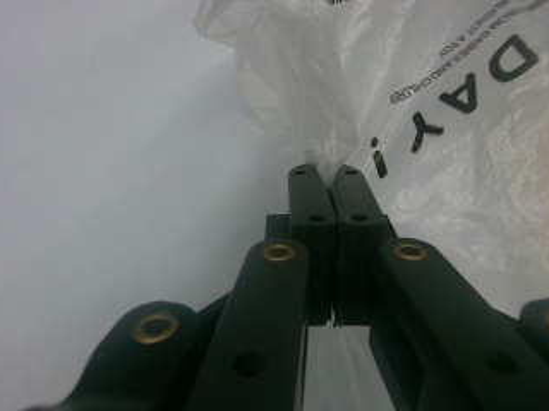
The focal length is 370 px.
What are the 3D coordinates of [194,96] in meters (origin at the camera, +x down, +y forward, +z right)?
(-0.046, 0.160, -0.034)

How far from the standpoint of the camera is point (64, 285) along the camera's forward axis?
122mm

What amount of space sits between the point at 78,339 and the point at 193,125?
0.09m

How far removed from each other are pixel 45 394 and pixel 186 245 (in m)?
0.06

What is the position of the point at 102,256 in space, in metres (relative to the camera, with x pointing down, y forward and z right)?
(0.017, 0.126, -0.057)

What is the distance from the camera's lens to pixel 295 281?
71mm

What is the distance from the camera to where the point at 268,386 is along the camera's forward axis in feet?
0.16

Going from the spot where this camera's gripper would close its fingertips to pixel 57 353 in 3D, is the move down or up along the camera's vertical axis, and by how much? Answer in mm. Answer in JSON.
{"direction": "down", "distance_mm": 37}

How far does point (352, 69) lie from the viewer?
0.15m

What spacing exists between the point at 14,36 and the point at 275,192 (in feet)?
0.50

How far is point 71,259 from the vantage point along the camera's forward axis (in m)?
0.13

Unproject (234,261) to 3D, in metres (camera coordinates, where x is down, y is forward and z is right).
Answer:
(0.018, 0.123, -0.013)

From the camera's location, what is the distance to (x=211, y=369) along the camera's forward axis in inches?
2.06

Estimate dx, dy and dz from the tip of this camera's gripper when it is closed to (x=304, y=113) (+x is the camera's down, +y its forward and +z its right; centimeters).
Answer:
(-3.7, 1.3, -0.7)

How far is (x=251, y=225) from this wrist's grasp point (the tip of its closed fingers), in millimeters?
31

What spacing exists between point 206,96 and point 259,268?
0.351 feet

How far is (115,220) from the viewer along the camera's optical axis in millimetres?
133

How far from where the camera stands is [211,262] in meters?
0.12

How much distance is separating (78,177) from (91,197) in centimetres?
1.2

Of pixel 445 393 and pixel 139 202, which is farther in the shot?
pixel 139 202

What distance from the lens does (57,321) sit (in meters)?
0.12

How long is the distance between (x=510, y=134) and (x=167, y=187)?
130mm

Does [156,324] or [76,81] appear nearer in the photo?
[156,324]

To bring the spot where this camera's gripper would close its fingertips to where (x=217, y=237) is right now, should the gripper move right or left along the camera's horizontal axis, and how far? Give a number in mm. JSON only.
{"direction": "left", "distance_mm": 37}

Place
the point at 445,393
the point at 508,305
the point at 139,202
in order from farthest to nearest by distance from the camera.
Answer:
the point at 139,202
the point at 508,305
the point at 445,393

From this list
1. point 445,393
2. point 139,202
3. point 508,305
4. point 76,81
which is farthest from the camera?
point 76,81
